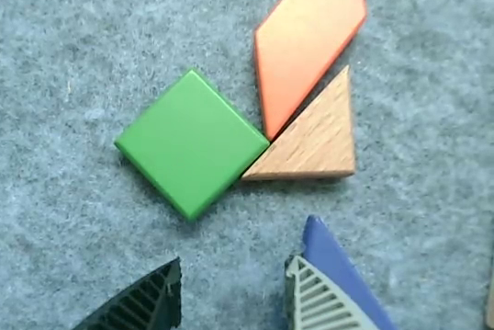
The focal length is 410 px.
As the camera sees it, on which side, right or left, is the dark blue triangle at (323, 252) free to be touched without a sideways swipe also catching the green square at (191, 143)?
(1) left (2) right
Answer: 2
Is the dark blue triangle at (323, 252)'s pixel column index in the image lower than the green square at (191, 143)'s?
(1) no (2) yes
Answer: 1
